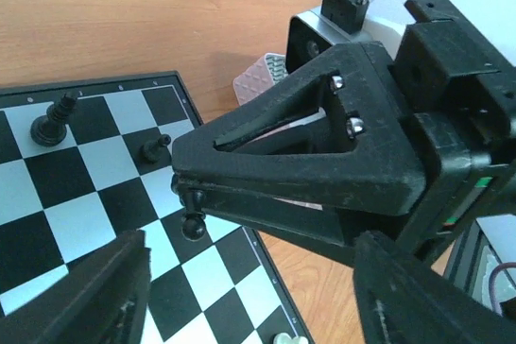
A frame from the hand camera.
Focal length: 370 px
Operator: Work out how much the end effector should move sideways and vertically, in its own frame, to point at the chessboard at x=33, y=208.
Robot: Move 0.118 meters to the left and 0.055 meters down.
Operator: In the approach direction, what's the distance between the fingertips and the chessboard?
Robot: 0.087 meters.
